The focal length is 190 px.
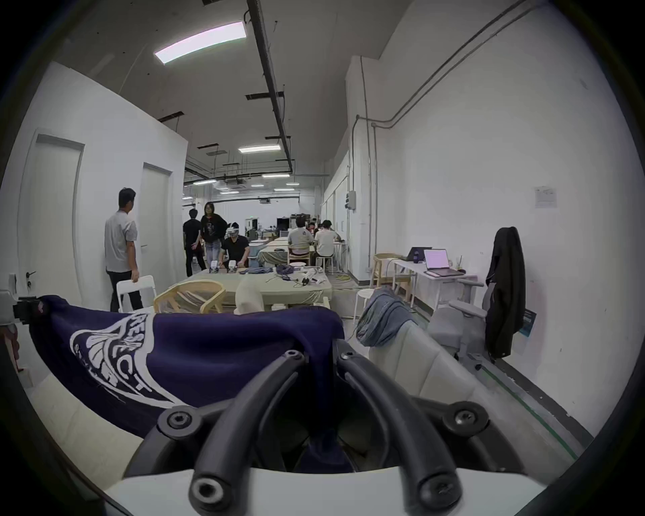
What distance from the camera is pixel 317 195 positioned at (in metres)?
6.80

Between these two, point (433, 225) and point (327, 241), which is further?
point (327, 241)

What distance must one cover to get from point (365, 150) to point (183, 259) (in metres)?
4.23

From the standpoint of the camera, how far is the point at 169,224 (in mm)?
2747

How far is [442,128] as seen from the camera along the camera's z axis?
5.539ft

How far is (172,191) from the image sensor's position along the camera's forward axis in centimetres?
270.8

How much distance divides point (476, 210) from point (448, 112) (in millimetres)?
1273

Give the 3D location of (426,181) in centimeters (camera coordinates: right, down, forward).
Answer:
(145.1, -108.5, 228.1)

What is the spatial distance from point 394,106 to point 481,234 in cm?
300.1

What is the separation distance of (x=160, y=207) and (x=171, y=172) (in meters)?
0.72

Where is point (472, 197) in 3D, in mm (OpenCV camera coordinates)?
(1510, -619, 1475)

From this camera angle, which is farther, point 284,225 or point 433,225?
point 284,225

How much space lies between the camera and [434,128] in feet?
6.05

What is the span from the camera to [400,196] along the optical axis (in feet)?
10.24

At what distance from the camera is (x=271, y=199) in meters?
6.68

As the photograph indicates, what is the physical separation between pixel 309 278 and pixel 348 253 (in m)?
2.36

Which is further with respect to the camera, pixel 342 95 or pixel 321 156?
pixel 321 156

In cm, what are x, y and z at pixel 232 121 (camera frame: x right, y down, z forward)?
(-308.6, -471.8, 496.1)

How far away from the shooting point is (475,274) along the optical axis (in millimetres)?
1509

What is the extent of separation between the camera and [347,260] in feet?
14.92

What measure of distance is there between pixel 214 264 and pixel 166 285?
118.6cm

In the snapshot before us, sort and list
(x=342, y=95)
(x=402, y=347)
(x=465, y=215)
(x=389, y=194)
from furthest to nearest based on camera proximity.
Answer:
(x=342, y=95)
(x=389, y=194)
(x=465, y=215)
(x=402, y=347)

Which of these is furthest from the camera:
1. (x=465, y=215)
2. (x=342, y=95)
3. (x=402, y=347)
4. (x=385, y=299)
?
(x=342, y=95)
